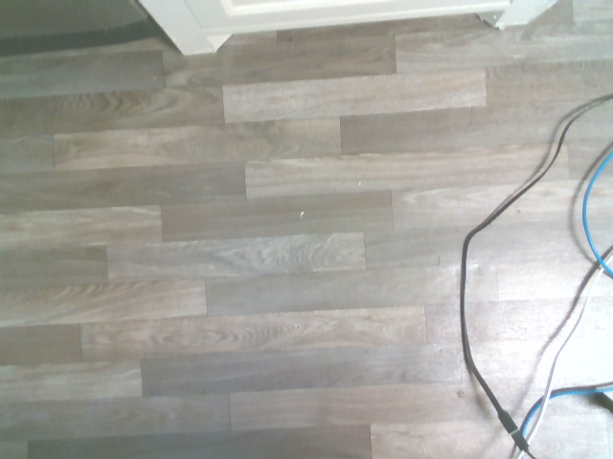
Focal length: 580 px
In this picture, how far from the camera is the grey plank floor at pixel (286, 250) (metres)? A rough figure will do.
0.98m

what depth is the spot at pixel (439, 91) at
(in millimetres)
971mm

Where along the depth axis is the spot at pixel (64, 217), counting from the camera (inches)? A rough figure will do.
39in

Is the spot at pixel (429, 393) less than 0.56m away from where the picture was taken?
No

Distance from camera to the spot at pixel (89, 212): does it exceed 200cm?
No

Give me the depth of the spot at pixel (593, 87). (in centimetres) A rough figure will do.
96cm

